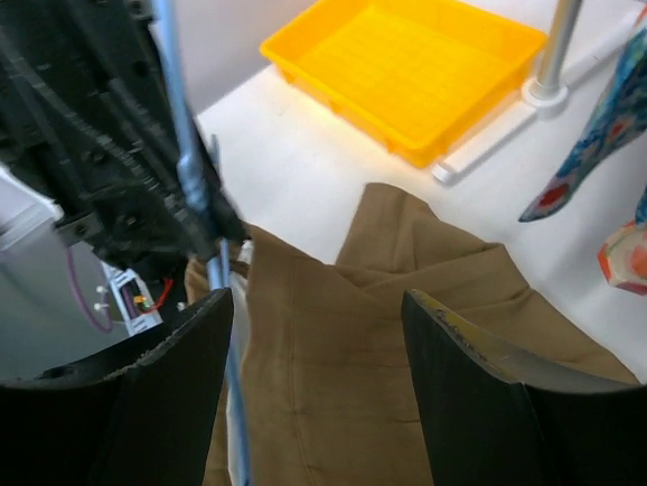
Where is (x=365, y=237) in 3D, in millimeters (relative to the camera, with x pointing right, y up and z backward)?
(51, 6, -541)

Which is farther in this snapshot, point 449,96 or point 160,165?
point 449,96

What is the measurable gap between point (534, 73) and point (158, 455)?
2.161 feet

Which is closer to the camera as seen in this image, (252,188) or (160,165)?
(160,165)

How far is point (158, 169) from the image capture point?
14.5 centimetres

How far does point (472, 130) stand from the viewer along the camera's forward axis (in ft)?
1.927

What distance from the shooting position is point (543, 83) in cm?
55.3

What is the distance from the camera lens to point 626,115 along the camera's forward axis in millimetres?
237

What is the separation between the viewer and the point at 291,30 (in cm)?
73.7

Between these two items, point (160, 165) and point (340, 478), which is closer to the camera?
point (160, 165)

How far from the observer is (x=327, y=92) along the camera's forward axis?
2.110ft

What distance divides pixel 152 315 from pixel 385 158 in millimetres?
385

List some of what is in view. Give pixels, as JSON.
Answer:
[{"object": "tan skirt", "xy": [336, 414]}, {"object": "hanger wire", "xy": [185, 157]}]

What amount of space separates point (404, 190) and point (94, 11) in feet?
1.433

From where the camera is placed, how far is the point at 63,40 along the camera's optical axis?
16.0cm

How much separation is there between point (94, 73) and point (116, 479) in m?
0.147

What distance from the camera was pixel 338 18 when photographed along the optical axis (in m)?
0.772

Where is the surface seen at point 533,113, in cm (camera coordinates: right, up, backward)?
(27.4, 16.9, -56.8)
